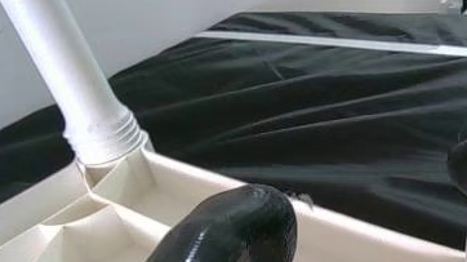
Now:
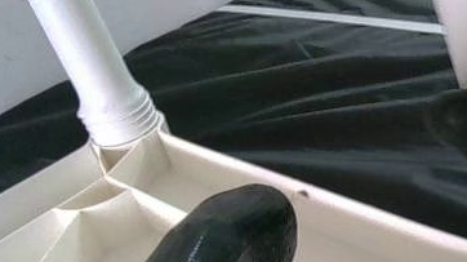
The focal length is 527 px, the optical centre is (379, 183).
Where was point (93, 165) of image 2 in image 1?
[78, 183]
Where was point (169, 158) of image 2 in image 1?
[153, 174]
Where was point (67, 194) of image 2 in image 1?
[51, 211]
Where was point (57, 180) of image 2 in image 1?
[39, 199]
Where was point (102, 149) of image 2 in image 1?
[87, 167]
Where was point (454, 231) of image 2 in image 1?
[417, 236]
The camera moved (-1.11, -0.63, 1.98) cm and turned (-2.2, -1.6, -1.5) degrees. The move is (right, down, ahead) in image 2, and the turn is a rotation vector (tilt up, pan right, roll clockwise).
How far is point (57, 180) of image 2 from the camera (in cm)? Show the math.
Match in image 1: (39, 199)
Lens distortion: small
Corrected for the turn = (39, 199) rotated by (2.2, 1.6, 1.5) degrees = (59, 170)
Shift in y = 170 - 180 = -10 px
Pixels from centre = 170 - 183 = -13 px
Depth = (focal length * move down - pixels from centre * move ahead) / shift = (527 * (-0.63) - (-13) * 1.98) / (-10) = (-332.01 - (-25.74)) / (-10) = -306.27 / (-10) = 30.6 cm
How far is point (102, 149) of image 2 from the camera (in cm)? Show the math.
Match in image 1: (87, 167)
Lens distortion: small
Corrected for the turn = (87, 167) rotated by (2.2, 1.6, 1.5) degrees = (106, 140)
Shift in y = 140 - 149 = -9 px, too small to triangulate
Depth ~ 33.7 cm
